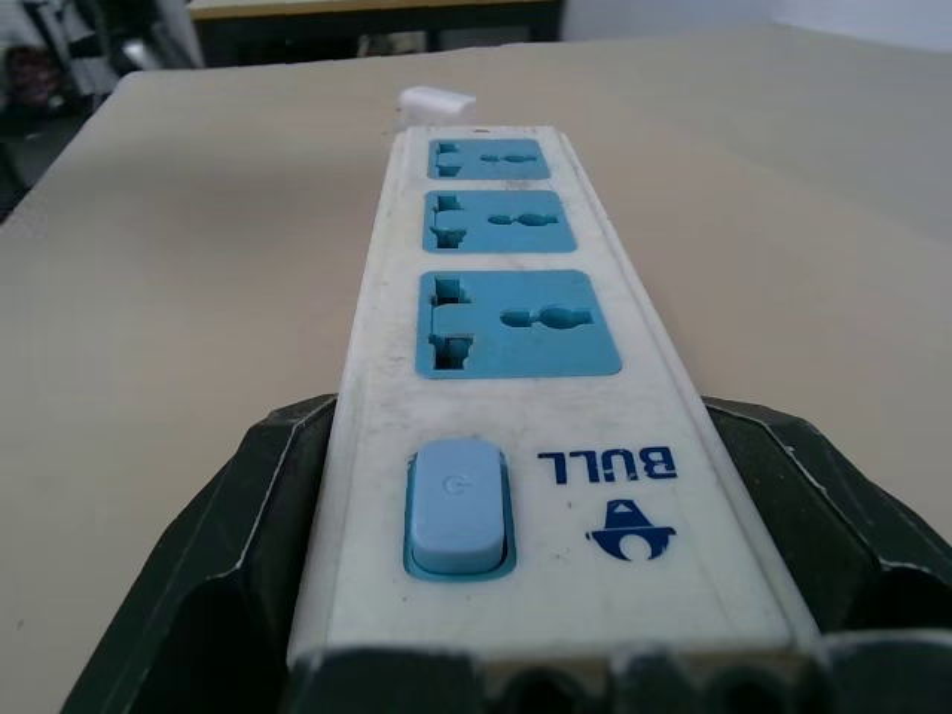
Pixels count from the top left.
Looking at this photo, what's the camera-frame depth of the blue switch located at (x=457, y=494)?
68 millimetres
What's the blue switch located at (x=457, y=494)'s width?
11 millimetres
